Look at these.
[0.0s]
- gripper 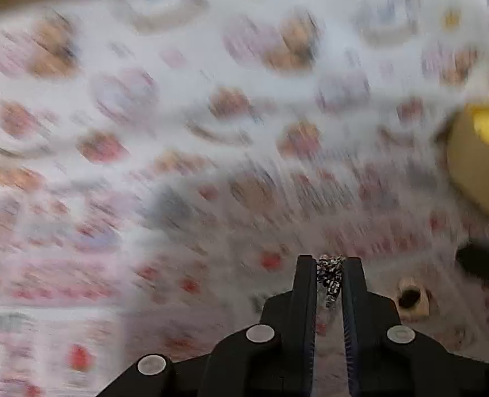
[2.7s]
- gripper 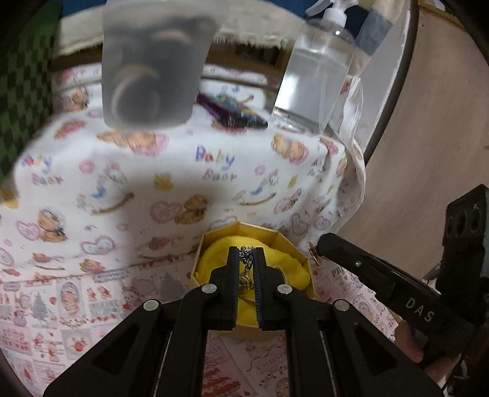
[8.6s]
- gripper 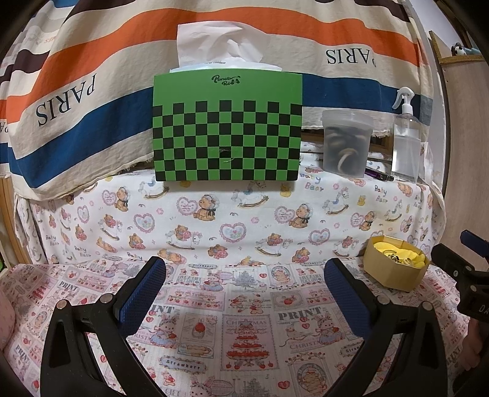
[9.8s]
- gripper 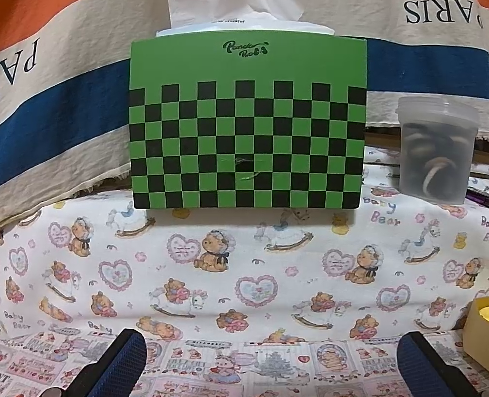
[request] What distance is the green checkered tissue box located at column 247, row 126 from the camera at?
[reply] Around 20.2 centimetres
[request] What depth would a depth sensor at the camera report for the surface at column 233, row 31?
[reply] Around 18.6 centimetres
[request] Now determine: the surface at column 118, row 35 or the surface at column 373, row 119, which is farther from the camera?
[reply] The surface at column 373, row 119
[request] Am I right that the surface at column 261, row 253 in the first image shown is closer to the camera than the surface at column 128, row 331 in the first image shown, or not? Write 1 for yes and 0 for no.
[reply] 0
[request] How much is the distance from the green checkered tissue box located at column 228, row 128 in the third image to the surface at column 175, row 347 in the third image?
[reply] Around 23.4 centimetres
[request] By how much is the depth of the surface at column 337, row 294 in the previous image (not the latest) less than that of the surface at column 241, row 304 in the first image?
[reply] 8.8 centimetres
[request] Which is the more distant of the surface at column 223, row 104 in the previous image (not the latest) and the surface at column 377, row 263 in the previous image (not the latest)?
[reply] The surface at column 377, row 263 in the previous image (not the latest)
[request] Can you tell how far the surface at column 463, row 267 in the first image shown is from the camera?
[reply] Around 13.4 centimetres
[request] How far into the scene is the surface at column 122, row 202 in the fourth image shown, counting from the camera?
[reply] Around 24.8 centimetres
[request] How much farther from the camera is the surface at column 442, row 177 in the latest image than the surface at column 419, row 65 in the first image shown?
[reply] 4.5 centimetres
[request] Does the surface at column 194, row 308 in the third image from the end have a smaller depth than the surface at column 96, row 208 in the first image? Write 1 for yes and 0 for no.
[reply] 1
